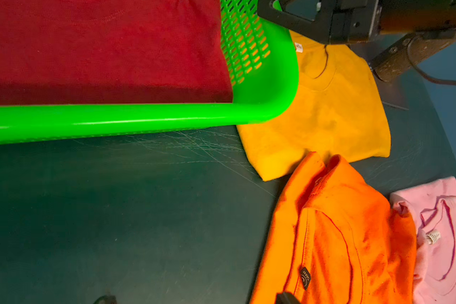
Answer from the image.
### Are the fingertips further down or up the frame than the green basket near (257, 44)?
Down.

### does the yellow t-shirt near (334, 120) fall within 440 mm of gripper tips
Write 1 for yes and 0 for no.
1

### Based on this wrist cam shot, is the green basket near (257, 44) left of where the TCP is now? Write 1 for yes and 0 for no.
0

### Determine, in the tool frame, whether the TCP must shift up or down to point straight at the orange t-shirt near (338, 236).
Down.

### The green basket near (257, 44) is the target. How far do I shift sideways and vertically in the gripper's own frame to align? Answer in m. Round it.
Right by 0.06 m, up by 0.07 m.

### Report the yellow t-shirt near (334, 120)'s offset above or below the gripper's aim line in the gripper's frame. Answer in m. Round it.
Down by 0.03 m.

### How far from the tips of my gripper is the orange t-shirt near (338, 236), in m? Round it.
0.27 m.

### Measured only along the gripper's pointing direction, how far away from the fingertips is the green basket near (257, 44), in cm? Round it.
20 cm.

